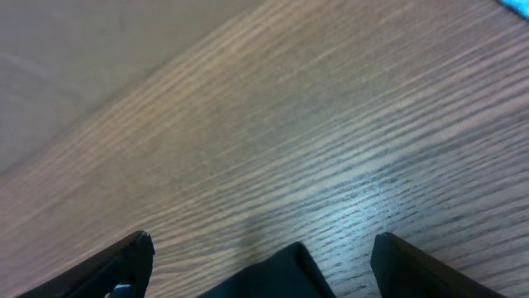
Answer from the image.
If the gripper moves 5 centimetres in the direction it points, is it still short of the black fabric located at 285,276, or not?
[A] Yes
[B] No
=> B
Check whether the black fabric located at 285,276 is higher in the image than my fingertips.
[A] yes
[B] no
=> B
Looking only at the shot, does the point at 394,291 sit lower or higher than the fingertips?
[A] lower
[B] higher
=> A
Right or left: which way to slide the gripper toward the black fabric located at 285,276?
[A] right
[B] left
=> A
